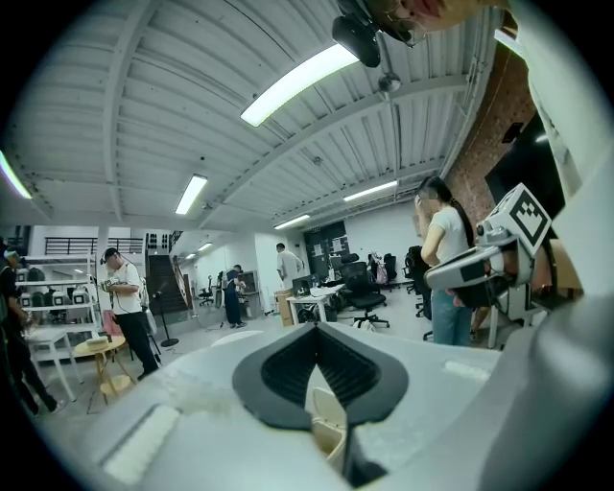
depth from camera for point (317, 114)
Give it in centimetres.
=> I'd say 131.6 centimetres.
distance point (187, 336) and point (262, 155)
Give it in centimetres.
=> Somewhere around 396.9 centimetres.
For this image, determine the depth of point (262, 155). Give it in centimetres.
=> Estimated at 184.9 centimetres.
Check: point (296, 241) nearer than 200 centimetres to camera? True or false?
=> false
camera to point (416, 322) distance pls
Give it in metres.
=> Roughly 1.732 metres from the viewpoint.
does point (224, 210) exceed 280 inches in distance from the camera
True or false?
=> false
